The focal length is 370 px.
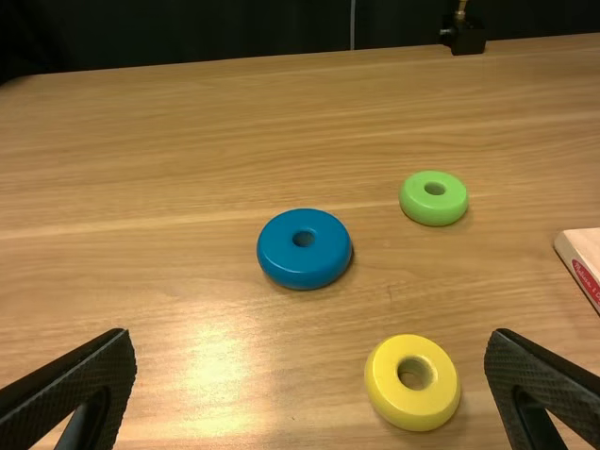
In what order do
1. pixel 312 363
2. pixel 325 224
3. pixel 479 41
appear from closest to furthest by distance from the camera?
1. pixel 312 363
2. pixel 325 224
3. pixel 479 41

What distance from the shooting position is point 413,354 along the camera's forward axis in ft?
0.635

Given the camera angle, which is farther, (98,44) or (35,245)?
(98,44)

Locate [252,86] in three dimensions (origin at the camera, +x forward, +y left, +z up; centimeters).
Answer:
(49.0, 6.3, 18.5)

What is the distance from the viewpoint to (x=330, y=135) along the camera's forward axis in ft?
1.286

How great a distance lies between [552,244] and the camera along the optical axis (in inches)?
10.52

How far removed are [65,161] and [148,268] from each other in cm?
19.8

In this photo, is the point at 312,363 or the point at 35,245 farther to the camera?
the point at 35,245

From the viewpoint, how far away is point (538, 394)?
63 millimetres

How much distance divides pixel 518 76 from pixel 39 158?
0.579m

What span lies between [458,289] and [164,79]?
475 millimetres

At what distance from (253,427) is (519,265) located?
0.671ft

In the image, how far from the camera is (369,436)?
7.30 inches

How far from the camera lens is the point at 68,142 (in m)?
0.412

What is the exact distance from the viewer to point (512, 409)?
70mm

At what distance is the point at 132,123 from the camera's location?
43.7 centimetres

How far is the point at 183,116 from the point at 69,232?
0.197m

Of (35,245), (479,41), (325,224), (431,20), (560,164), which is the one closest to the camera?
(325,224)

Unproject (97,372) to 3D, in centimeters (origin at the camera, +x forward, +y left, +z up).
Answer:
(6.9, 3.8, -2.8)

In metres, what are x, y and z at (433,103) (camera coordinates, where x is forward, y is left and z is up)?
(0.431, -0.157, 0.143)

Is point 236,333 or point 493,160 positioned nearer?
point 236,333

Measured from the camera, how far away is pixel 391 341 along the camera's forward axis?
0.200 m

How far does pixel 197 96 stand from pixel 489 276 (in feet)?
1.316
